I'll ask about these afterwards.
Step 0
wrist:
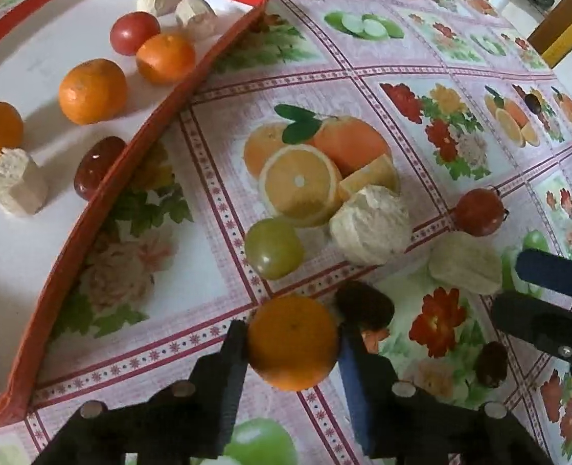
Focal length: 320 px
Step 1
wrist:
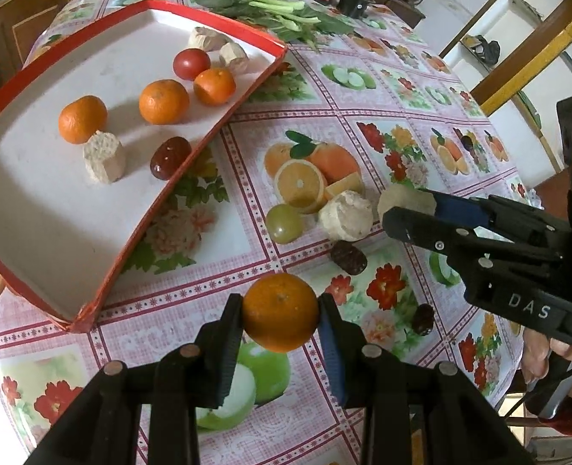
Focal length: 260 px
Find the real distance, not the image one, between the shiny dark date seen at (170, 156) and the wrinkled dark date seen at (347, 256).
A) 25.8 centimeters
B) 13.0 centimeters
B
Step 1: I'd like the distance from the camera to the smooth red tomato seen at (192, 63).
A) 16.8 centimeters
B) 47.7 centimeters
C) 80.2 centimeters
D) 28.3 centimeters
A
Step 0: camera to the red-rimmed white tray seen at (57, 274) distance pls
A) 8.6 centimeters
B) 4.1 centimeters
A
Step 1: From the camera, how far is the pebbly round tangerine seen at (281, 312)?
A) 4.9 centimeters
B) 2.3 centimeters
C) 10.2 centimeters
C
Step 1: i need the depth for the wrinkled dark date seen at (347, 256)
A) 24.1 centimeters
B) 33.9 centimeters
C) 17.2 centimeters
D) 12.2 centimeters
C
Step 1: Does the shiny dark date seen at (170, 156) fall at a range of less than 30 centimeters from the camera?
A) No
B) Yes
B
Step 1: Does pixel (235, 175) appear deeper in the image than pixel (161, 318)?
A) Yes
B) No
A
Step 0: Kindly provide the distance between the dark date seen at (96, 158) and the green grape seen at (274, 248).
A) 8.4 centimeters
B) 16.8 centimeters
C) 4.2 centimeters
A
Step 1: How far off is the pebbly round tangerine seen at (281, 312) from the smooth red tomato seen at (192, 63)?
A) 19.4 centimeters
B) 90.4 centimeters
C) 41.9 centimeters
A
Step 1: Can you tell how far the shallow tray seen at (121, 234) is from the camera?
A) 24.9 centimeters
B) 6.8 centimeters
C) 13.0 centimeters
C
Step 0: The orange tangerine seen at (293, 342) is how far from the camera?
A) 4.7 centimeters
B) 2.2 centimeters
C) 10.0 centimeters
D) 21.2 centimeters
C
